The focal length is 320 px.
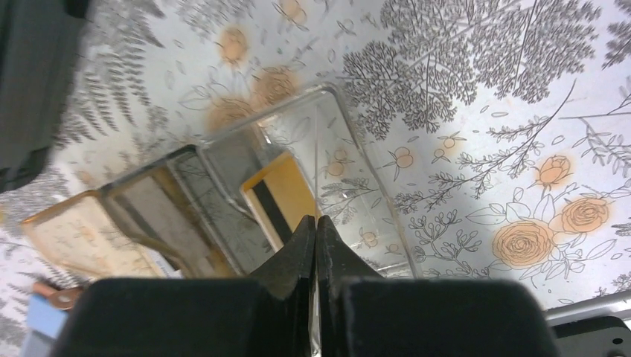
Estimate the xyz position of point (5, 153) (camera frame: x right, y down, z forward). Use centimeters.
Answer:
(-21.7, -2.0, 22.1)

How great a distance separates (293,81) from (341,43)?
1.52 inches

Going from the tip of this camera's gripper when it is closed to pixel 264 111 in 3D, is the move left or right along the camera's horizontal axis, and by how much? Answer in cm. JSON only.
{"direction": "left", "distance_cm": 3.7}

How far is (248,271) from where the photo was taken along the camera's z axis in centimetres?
28.2

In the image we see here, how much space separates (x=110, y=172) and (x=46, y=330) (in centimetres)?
23.6

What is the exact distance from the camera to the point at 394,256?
0.250 metres

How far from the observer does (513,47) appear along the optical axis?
0.180 m

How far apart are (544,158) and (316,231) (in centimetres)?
16.8

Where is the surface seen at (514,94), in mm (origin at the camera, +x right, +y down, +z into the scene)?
(117, -52, 190)

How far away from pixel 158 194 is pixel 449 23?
23.8 centimetres

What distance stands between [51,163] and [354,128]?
0.868 feet

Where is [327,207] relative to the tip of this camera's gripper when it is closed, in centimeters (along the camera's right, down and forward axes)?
(0.8, 0.1, 9.4)

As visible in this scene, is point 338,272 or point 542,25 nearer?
point 338,272

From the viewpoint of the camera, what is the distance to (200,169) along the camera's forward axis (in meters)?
0.248

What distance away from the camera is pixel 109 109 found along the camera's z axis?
0.246m

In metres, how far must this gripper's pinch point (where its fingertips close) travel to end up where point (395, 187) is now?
0.097

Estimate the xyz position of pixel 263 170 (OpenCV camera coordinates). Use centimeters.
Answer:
(-3.5, -0.7, 20.5)

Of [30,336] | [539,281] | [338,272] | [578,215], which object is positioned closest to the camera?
[338,272]

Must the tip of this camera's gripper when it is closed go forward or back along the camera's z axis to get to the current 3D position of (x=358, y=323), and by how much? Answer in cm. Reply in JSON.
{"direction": "back", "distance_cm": 11.9}

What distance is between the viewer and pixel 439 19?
0.182 meters

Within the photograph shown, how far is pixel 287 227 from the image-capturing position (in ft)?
0.686

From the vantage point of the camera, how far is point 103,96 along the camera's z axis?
0.242m

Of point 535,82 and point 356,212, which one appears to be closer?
point 535,82

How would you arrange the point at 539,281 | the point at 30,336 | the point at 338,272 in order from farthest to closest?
the point at 30,336 → the point at 539,281 → the point at 338,272

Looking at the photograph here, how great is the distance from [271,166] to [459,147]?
0.123 metres

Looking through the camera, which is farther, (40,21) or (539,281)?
(539,281)

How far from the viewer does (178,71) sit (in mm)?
223
